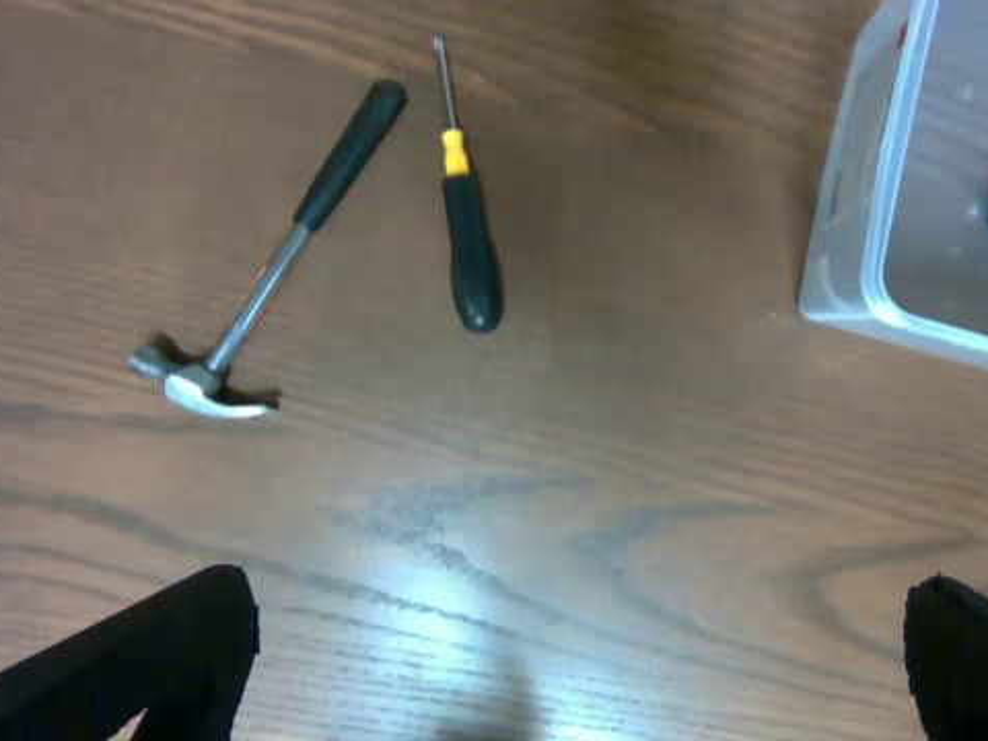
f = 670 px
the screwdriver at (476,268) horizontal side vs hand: left
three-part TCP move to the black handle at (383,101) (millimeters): 97 to the left, then 47 up, then 279 forward
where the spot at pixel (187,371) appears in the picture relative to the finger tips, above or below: above
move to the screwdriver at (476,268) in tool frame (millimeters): 51 to the left, then 25 down, then 240 forward
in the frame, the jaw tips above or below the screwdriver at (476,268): below
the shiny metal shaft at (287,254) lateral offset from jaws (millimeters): 144 to the left
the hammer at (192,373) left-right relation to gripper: left
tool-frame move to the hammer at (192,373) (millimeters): 183 to the left, then 66 down, then 207 forward
